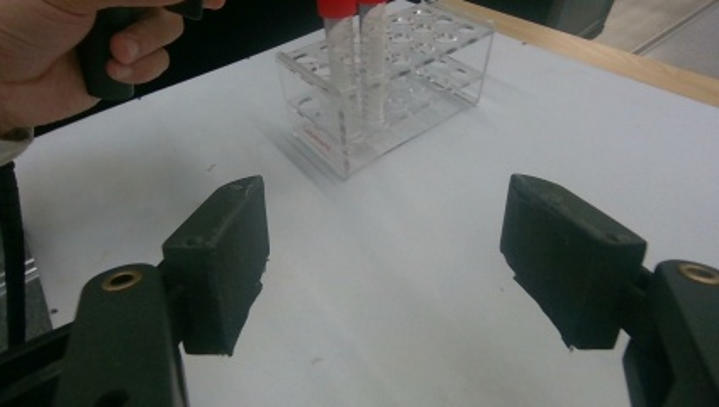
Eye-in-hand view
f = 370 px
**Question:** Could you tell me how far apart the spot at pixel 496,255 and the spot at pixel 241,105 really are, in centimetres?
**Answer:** Somewhere around 26.9 cm.

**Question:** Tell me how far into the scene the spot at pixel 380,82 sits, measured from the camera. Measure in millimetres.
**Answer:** About 249 mm.

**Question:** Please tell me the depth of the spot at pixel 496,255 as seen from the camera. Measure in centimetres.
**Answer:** 23.1 cm, roughly.

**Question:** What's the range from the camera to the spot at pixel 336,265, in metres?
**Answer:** Estimated at 0.231 m.

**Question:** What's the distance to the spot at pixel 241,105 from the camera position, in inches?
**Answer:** I'd estimate 14.1 in.

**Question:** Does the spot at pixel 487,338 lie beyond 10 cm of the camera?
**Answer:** Yes.

